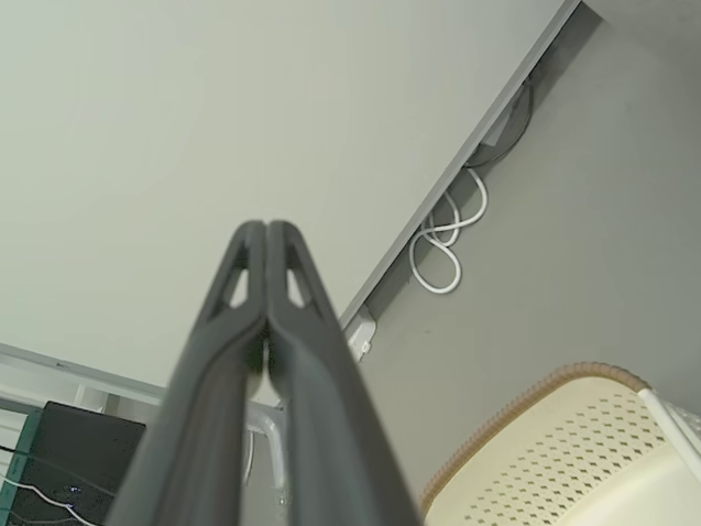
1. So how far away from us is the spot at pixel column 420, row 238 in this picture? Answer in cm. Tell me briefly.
It's roughly 97.8 centimeters from the lens.
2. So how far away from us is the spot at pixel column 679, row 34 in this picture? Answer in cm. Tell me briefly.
It's roughly 30.1 centimeters from the lens.
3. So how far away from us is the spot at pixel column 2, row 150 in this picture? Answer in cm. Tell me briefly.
It's roughly 67.2 centimeters from the lens.
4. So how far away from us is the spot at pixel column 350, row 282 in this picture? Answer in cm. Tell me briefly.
It's roughly 93.7 centimeters from the lens.
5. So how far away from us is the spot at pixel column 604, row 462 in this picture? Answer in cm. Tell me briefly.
It's roughly 53.8 centimeters from the lens.
